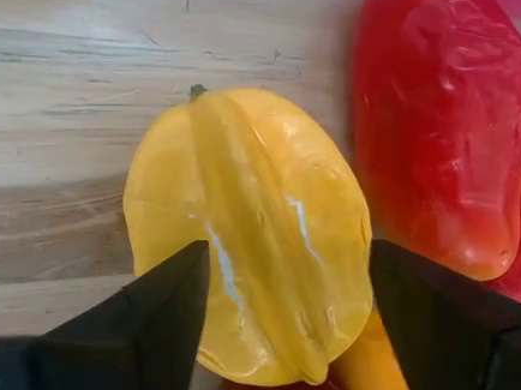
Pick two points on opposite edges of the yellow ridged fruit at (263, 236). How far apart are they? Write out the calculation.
Physical span: about 7.3 cm
Opposite edges: (131, 244), (372, 230)
Span in pixels = sqrt((372 - 131)^2 + (244 - 230)^2) = 241 px
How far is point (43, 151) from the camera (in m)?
0.135
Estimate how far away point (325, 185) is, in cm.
11.5
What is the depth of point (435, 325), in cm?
7.3
